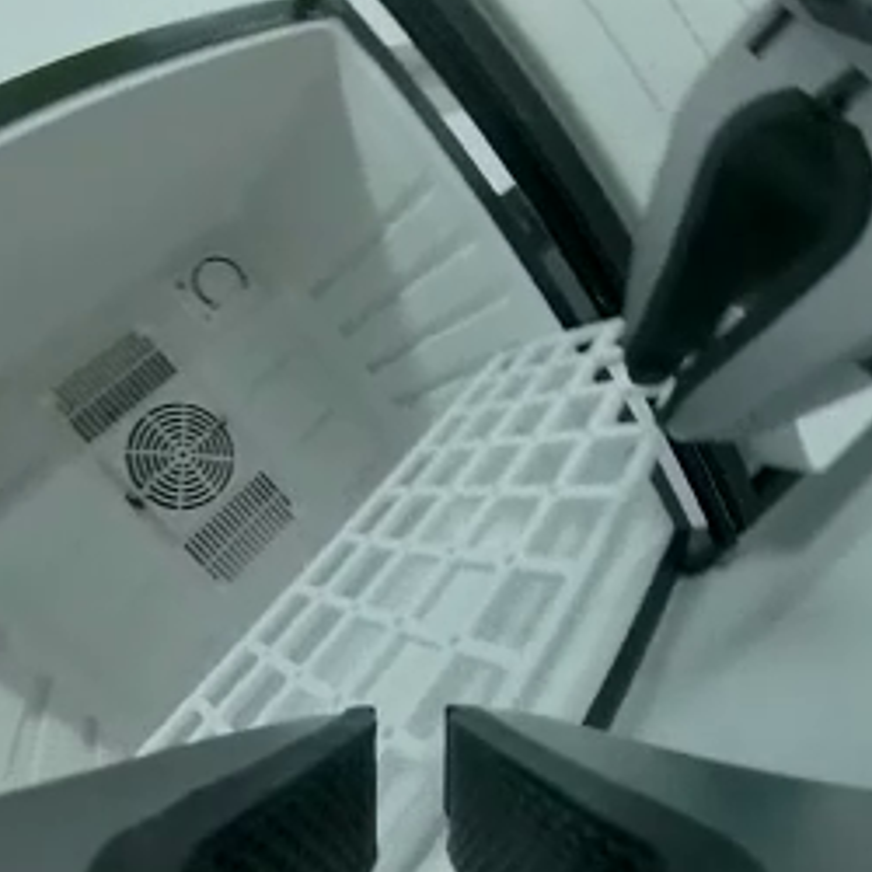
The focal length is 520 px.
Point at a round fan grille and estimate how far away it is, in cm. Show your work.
Location: (179, 455)
Edges: (127, 456), (231, 456)
Apparent size = 231 - 127 = 104 px
True size ~ 7.9 cm
Distance = focal length * true size / apparent size = 520 * 7.9 / 104 = 39.5 cm
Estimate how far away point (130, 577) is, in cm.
35.5
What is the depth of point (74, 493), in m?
0.342
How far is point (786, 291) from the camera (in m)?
0.101
